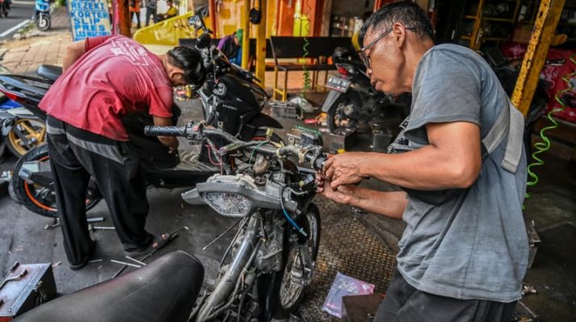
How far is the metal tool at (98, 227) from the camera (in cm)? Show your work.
Edges: (88, 227), (115, 227)
Actual span across the line of sight ≈ 25.3 cm
Apparent span = 115 − 88 = 27 px
Focal length ≈ 360 px
Distance = focal length × actual span / apparent span = 360 × 25.3 / 27 = 337.3 cm
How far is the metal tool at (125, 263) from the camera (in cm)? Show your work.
Edges: (109, 259), (145, 264)
Actual span across the line of sight ≈ 30.0 cm
Apparent span = √((145 − 109)² + (264 − 259)²) = 36 px
Distance = focal length × actual span / apparent span = 360 × 30.0 / 36 = 300.0 cm
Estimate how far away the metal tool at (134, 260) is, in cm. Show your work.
Edges: (125, 256), (144, 265)
Actual span across the line of sight ≈ 18.1 cm
Apparent span = √((144 − 125)² + (265 − 256)²) = 21 px
Distance = focal length × actual span / apparent span = 360 × 18.1 / 21 = 310.3 cm
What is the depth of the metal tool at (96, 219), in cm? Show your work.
Edges: (86, 220), (105, 219)
Actual span across the line of sight ≈ 18.0 cm
Apparent span = √((105 − 86)² + (220 − 219)²) = 19 px
Distance = focal length × actual span / apparent span = 360 × 18.0 / 19 = 341.1 cm
